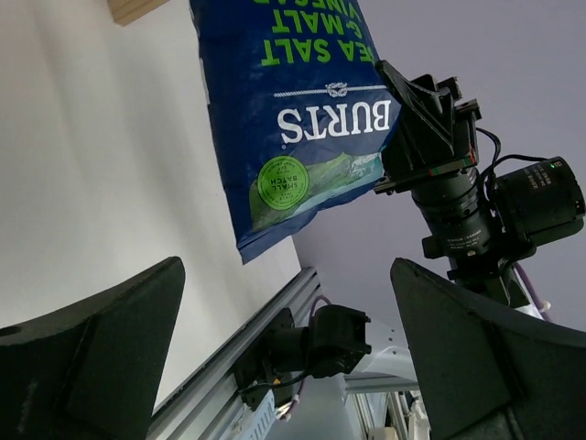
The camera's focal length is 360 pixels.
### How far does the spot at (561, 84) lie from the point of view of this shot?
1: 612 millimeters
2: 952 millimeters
1: 612 millimeters

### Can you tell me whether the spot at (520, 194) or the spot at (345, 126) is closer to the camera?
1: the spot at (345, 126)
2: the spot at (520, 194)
1: the spot at (345, 126)

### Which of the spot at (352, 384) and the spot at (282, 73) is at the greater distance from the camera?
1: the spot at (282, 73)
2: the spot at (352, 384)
2: the spot at (352, 384)

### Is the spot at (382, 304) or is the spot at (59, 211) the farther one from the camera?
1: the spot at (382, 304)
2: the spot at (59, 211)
1: the spot at (382, 304)

